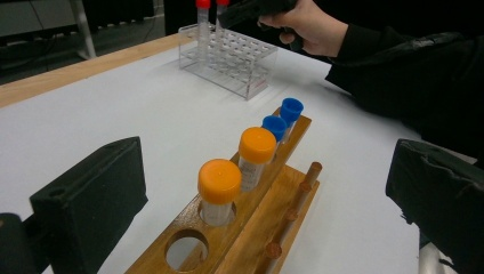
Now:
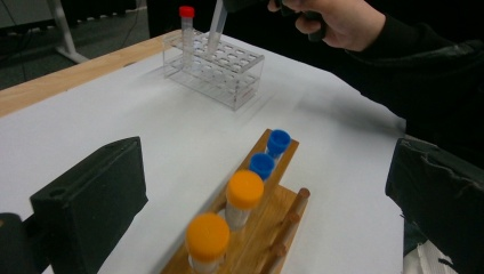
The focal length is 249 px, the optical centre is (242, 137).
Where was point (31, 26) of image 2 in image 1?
[56, 32]
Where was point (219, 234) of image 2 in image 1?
[232, 176]
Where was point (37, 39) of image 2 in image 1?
[60, 43]
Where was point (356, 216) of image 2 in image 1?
[370, 201]
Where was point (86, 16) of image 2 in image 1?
[106, 23]
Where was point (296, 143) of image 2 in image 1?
[308, 120]
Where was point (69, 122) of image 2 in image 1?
[88, 105]
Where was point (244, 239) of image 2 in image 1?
[256, 199]
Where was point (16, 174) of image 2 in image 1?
[38, 148]
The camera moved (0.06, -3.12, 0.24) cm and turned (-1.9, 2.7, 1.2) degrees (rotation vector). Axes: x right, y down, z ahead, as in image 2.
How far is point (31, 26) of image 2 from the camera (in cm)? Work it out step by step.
In image 1: (56, 32)
Lens distortion: small
Corrected for the turn = (56, 32) rotated by (1.9, -2.7, -1.2) degrees = (32, 22)
Shift in y = 22 - 26 = -4 px, too small to triangulate
Estimated depth ~ 179.6 cm
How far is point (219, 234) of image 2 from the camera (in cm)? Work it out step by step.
In image 1: (232, 176)
Lens distortion: small
Corrected for the turn = (232, 176) rotated by (1.9, -2.7, -1.2) degrees = (221, 168)
Shift in y = 168 - 234 = -66 px
Pixels from centre = 168 - 137 = 31 px
Depth = (focal length * move down - pixels from centre * move ahead) / shift = (249 * (-3.12) - 31 * 0.24) / (-66) = (-776.88 - 7.44) / (-66) = -784.32 / (-66) = 11.9 cm
